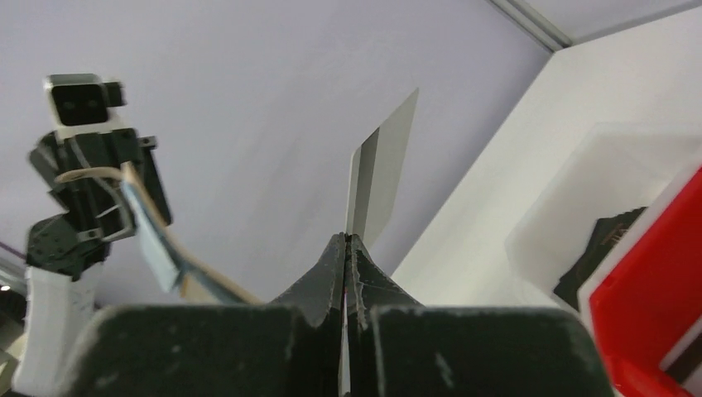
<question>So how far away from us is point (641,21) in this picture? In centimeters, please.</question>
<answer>That's 52.0 cm.</answer>
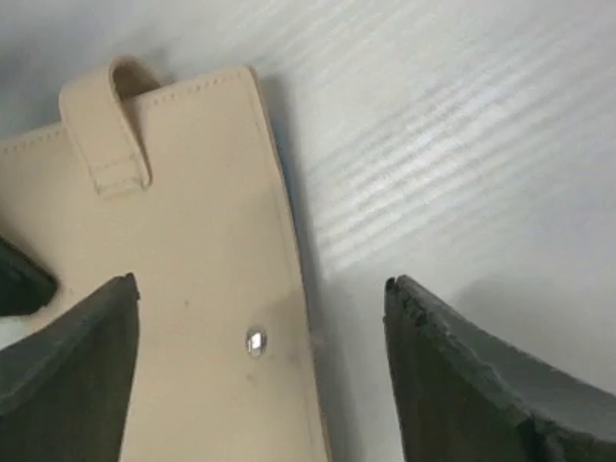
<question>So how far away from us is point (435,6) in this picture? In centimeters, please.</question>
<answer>That's 17.6 cm.</answer>
